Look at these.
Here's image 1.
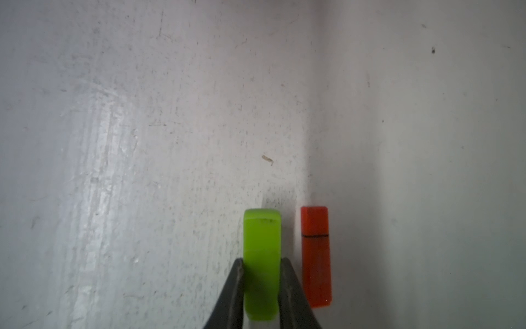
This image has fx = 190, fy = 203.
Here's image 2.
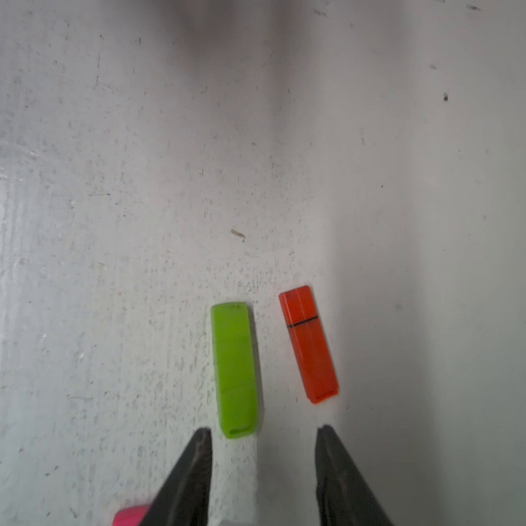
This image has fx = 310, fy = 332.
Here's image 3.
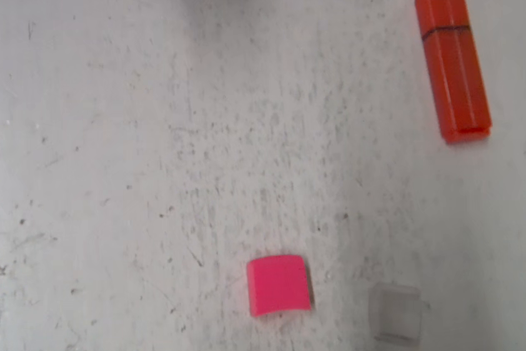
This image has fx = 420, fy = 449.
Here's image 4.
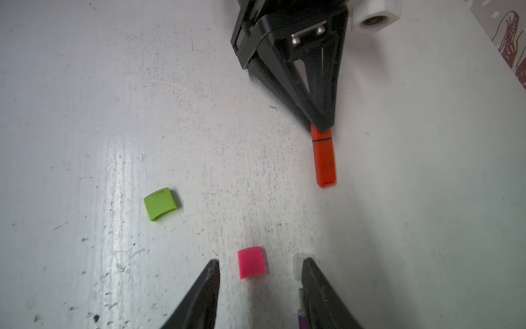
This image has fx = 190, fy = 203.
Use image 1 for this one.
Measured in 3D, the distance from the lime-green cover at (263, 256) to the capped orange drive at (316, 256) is 43mm.
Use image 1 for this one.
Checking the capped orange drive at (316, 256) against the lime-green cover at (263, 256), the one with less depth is the lime-green cover.
